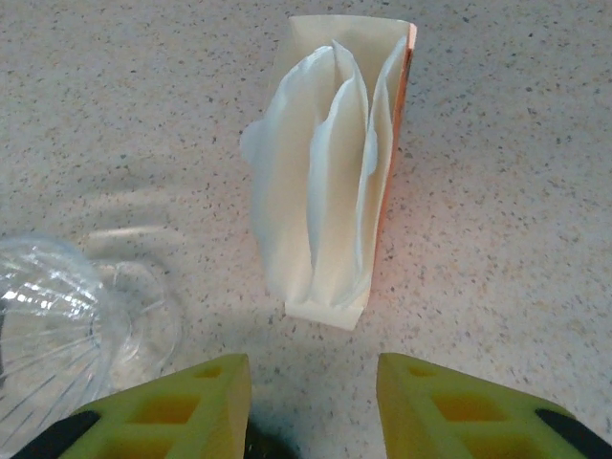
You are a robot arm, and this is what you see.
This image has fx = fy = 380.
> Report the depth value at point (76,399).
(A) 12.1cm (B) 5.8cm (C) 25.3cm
C
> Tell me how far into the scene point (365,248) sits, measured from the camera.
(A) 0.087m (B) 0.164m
B
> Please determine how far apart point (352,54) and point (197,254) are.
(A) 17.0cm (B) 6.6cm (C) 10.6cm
A
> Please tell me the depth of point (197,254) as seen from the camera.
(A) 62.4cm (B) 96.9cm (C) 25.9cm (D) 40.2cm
C
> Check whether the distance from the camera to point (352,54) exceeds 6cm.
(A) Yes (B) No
A
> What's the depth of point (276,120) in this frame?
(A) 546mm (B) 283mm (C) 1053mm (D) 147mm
D
